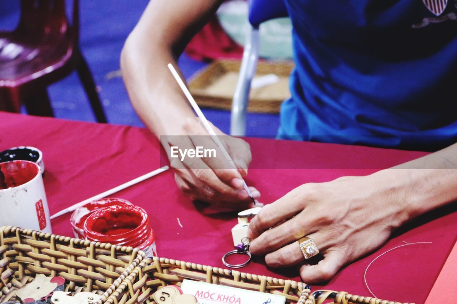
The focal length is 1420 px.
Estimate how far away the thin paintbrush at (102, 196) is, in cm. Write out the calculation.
Edge pixels: (50, 217), (169, 167)
Actual span parallel to the image plane ≈ 12.1 cm
Apparent span = √((169 - 50)² + (217 - 167)²) = 129 px
Depth = focal length × actual span / apparent span = 1420 × 12.1 / 129 = 133.2 cm
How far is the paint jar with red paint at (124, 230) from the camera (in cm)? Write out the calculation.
Edge pixels: (83, 224), (156, 245)
Actual span parallel to the image plane ≈ 6.6 cm
Apparent span = √((156 - 83)² + (245 - 224)²) = 76 px
Depth = focal length × actual span / apparent span = 1420 × 6.6 / 76 = 123.3 cm
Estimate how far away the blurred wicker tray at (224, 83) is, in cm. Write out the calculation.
Edge pixels: (188, 84), (289, 91)
Actual span parallel to the image plane ≈ 24.6 cm
Apparent span = √((289 - 188)² + (91 - 84)²) = 101 px
Depth = focal length × actual span / apparent span = 1420 × 24.6 / 101 = 345.9 cm
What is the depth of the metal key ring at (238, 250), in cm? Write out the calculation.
Edge pixels: (223, 263), (249, 240)
Actual span parallel to the image plane ≈ 3.1 cm
Apparent span = √((249 - 223)² + (263 - 240)²) = 35 px
Depth = focal length × actual span / apparent span = 1420 × 3.1 / 35 = 125.8 cm
